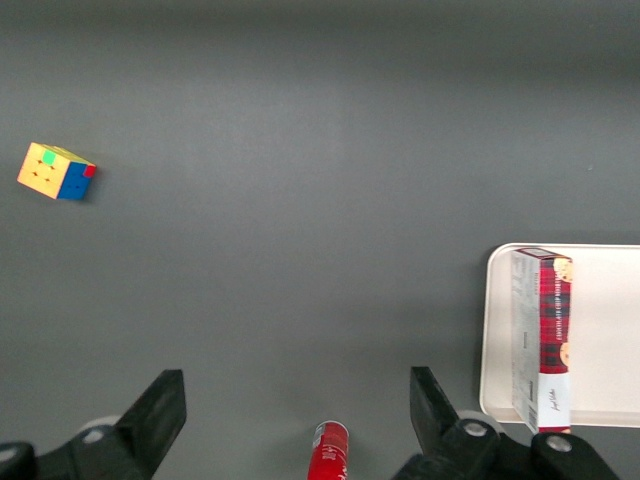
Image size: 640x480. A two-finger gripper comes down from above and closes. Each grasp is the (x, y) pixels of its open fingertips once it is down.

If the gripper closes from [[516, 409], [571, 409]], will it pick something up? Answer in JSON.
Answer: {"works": false, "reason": "off_balance"}

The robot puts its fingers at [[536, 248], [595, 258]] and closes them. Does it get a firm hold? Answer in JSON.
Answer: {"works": false, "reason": "slips"}

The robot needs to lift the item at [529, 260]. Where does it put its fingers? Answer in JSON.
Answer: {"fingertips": [[511, 361], [575, 357]]}

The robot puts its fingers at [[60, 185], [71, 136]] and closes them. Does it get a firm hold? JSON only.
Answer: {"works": false, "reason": "finger_hits_object"}

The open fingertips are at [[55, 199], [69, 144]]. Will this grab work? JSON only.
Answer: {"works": true}

